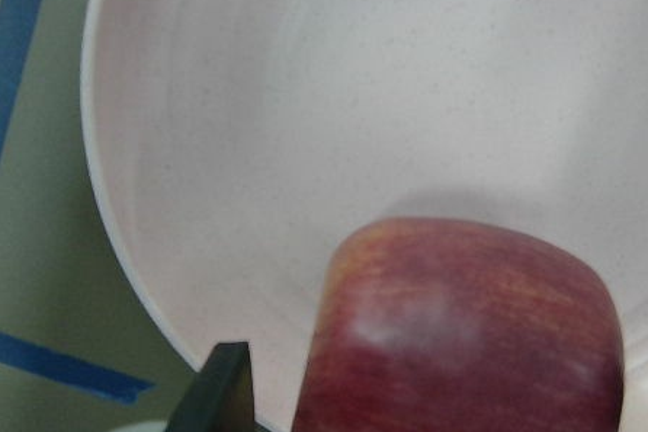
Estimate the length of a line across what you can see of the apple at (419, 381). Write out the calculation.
Physical size ~ 6.4 cm
Endpoints: (308, 359), (619, 422)
Size in the image = sqrt((619 - 308)**2 + (422 - 359)**2) = 317 px
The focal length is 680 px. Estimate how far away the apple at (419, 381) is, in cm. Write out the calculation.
Distance = focal length * physical size / size in the image = 680 * 6.4 / 317 = 13.7 cm
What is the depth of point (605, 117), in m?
0.184
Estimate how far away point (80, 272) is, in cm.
19.4
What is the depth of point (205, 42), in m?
0.168
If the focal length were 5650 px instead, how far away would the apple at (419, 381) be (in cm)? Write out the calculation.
Distance = focal length * physical size / size in the image = 5650 * 6.4 / 317 = 114.1 cm
